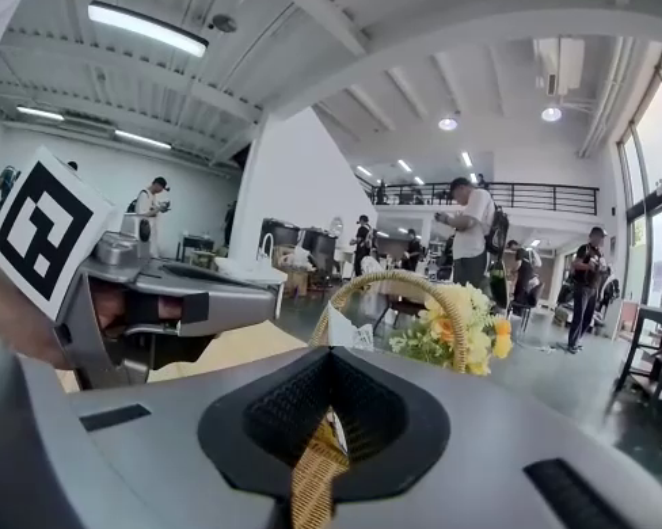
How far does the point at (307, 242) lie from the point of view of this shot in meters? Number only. 3.28
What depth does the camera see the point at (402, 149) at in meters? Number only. 5.93
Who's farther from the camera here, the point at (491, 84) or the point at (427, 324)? point at (491, 84)
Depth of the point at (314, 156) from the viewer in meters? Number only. 3.29
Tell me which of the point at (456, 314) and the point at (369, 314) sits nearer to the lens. point at (456, 314)
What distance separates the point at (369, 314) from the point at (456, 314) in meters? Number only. 1.82
